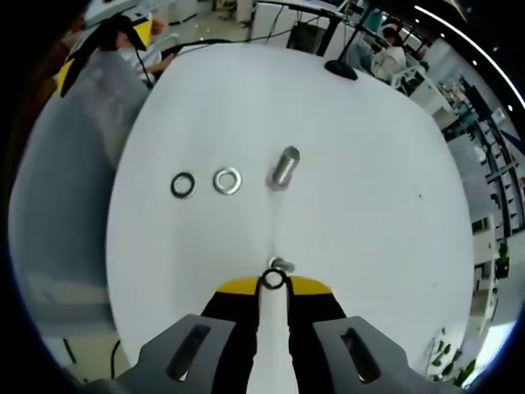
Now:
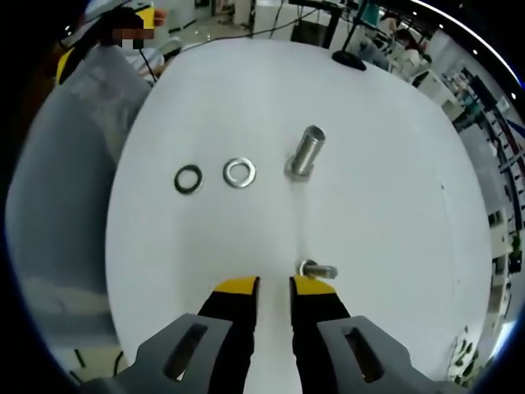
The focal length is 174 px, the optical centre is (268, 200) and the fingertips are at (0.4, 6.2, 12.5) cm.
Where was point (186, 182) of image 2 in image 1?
[181, 187]
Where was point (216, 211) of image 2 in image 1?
[206, 214]
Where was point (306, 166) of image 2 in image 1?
[285, 177]
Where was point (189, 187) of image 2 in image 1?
[183, 192]
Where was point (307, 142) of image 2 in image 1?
[284, 160]
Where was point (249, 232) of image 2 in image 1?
[234, 234]
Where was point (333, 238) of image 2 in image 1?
[305, 241]
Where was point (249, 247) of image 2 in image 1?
[234, 248]
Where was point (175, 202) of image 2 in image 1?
[171, 206]
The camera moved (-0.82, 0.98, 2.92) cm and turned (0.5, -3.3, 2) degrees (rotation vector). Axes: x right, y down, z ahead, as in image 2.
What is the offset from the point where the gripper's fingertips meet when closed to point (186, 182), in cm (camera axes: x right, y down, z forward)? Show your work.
Match in image 1: (181, 187)
Lens distortion: too large to triangulate
Depth ≈ 17.6 cm
Right of the camera ≈ -9.0 cm
Down from the camera ≈ -2.0 cm
Offset = (right, down, depth) - fingertips = (-9.0, -2.0, 17.6) - (0.4, 6.2, 12.5) = (-9.4, -8.2, 5.1) cm
If I closed now, would that point be between the fingertips? no
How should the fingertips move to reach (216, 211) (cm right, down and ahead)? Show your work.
Match in image 1: (206, 214)
Lens distortion: small
With the camera's turn undone = (206, 214) rotated by (-0.5, 3.3, -2) degrees = (218, 217)
Parallax in y = 217 - 211 = 6 px, too small to triangulate
Depth ≈ 17.0 cm
Right of the camera ≈ -5.3 cm
Down from the camera ≈ 1.1 cm
Offset = (right, down, depth) - fingertips = (-5.3, 1.1, 17.0) - (0.4, 6.2, 12.5) = (-5.7, -5.1, 4.5) cm
If I closed now, would that point be between the fingertips? no
